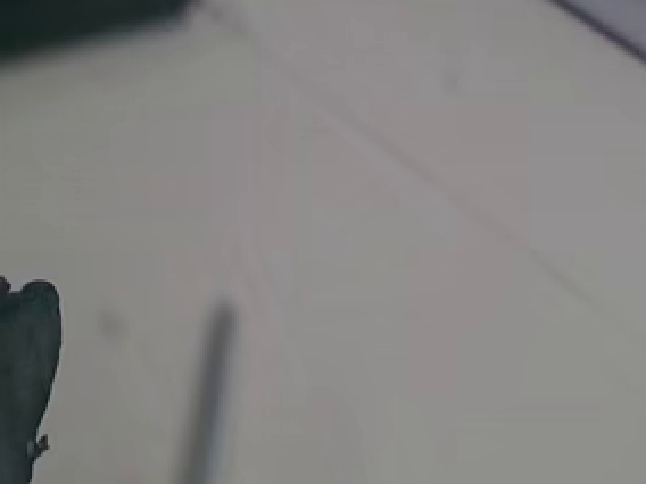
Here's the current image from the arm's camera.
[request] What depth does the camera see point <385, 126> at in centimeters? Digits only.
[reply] 33.6
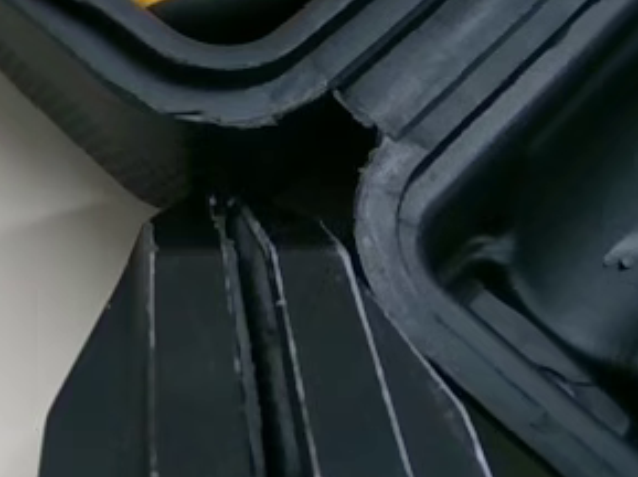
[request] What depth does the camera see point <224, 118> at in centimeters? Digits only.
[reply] 8.3
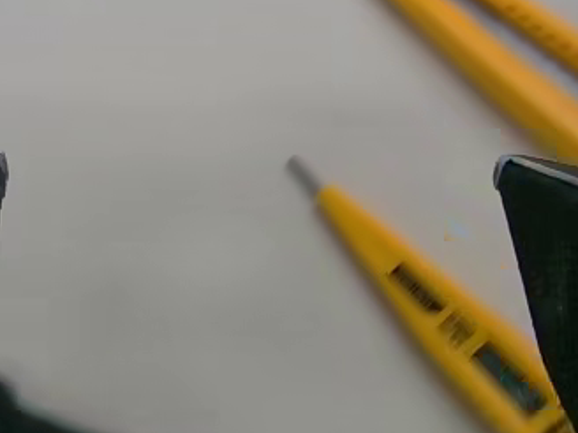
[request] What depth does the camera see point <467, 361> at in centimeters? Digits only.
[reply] 17.2
